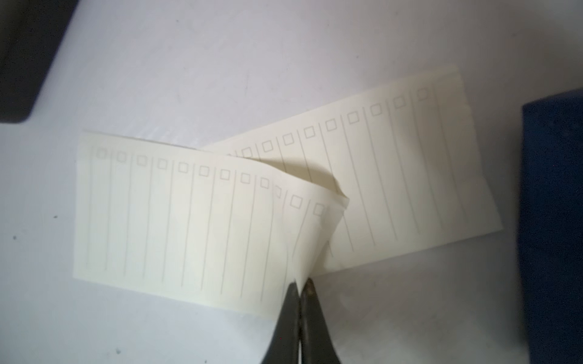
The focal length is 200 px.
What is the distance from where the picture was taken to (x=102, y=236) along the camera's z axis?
99 mm

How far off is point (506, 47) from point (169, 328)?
0.191 metres

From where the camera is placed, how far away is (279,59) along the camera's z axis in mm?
87

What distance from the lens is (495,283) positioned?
0.093 metres

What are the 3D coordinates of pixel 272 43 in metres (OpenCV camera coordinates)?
(-0.010, -0.053, 0.087)

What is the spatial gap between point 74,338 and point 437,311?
17.5 cm

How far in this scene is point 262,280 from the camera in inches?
3.90

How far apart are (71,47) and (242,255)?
117 mm

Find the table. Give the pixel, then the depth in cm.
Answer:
[284,62], 8.7 cm

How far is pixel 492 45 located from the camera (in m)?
0.085

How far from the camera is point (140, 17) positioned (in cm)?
8.9

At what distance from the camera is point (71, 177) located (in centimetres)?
9.4

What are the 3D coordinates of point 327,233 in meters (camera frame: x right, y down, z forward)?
(0.015, 0.024, 0.096)

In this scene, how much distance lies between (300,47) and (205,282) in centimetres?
11.0

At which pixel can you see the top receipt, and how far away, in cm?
(202, 214), 9.7 cm

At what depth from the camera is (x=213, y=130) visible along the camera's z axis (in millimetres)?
92

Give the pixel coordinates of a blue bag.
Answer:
(551, 220)
